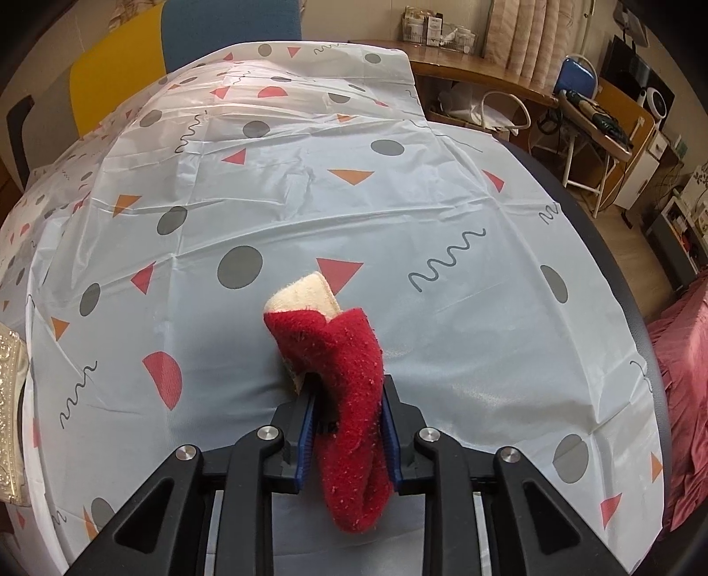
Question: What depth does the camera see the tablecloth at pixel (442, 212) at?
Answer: 179 mm, roughly.

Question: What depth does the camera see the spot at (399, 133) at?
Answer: 228 mm, roughly.

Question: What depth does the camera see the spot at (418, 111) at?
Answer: 375 mm, roughly.

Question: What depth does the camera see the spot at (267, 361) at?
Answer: 133 mm, roughly.

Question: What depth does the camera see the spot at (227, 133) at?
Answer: 226 mm, roughly.

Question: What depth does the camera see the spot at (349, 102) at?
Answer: 284 mm, roughly.

